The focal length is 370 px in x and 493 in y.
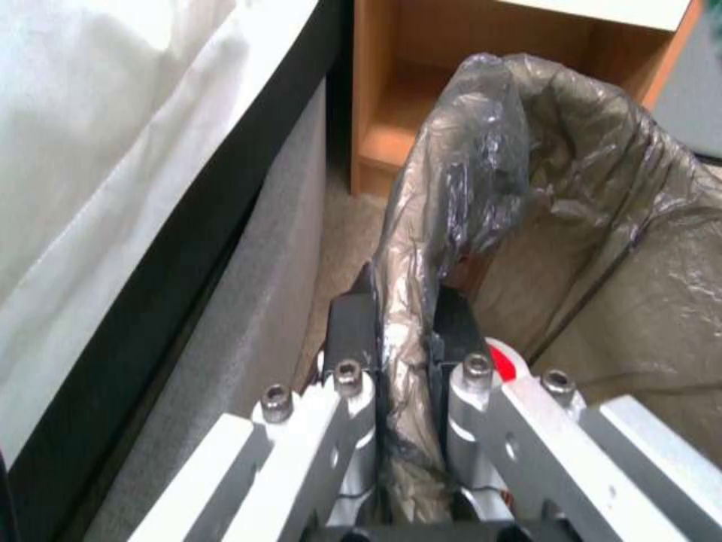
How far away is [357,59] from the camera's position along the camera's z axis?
21.33 inches

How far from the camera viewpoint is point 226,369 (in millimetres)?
297

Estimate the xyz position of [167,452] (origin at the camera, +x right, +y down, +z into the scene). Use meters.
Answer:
(-0.132, 0.093, 0.252)

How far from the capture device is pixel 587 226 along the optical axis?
172 millimetres

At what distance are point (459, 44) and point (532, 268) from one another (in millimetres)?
674

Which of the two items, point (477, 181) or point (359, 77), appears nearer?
point (477, 181)

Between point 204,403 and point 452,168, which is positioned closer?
point 452,168

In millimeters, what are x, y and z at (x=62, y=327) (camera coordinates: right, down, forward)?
(-119, 16, 146)

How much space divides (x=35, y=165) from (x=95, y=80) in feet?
0.085

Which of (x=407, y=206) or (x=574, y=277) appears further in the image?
(x=574, y=277)

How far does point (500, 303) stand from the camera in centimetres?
20.5

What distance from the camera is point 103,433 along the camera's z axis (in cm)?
21.4

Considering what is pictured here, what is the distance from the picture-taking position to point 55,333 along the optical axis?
14.3cm

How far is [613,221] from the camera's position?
16.9cm

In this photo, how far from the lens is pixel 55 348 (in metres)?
0.147

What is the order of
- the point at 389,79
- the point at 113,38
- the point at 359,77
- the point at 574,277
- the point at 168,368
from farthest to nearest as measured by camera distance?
the point at 389,79 → the point at 359,77 → the point at 168,368 → the point at 574,277 → the point at 113,38

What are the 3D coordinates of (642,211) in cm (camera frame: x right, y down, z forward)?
(12.8, -2.0, 16.3)

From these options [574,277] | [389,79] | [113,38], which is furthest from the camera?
[389,79]

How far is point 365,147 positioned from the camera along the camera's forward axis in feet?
2.097

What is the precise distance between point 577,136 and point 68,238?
19.9 centimetres

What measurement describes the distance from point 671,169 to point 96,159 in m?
0.224

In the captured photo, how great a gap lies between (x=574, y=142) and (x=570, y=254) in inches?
1.74
